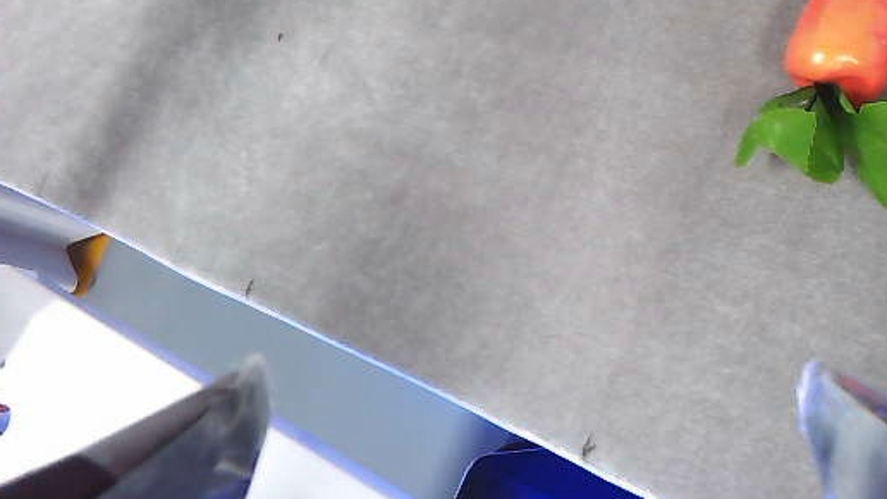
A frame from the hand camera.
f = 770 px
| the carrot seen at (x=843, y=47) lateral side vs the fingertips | right |
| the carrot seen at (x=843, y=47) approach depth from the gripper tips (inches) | 7.3 |
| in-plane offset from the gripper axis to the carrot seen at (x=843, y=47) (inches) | right: 4.5 and up: 1.3 |
